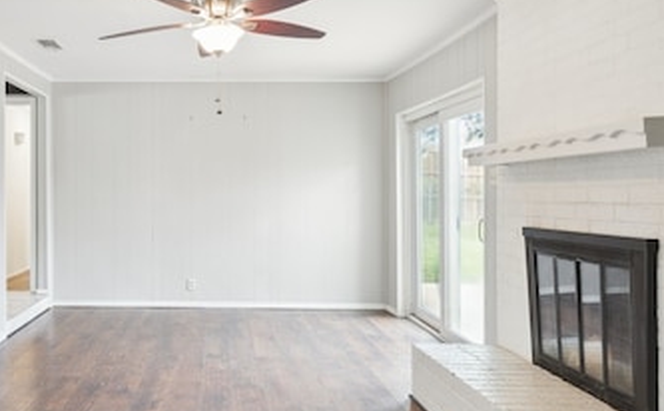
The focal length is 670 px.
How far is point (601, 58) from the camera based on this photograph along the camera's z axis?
308cm

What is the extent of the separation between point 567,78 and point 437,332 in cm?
322

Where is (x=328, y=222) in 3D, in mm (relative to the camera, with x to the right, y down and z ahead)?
(-44, 182, 7315)

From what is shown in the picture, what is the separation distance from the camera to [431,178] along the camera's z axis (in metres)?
6.37

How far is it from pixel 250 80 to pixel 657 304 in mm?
5351

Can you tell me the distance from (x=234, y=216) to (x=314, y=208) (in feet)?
2.87

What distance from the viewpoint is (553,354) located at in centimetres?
346

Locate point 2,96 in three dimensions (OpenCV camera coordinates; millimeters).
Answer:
(-2839, -940, 5738)

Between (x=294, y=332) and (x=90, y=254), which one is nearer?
(x=294, y=332)

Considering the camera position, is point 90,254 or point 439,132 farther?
point 90,254

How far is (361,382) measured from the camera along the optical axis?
458cm

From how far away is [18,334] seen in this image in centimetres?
606

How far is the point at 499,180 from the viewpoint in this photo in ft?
13.3

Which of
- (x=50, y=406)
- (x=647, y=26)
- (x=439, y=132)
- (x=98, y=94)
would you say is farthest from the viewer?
(x=98, y=94)

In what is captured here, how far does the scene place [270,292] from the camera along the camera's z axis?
24.0ft

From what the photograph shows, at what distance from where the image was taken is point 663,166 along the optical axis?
265 centimetres

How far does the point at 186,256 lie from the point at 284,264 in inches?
41.9

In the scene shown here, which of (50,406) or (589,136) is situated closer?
(589,136)

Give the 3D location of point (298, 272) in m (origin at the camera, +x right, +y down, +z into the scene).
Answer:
(-0.37, 0.73, 7.30)

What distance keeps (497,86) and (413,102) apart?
2.06 m

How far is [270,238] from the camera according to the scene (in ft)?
23.9

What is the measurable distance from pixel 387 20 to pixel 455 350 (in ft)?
7.74

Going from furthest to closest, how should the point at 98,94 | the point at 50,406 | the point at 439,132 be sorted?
the point at 98,94 > the point at 439,132 > the point at 50,406
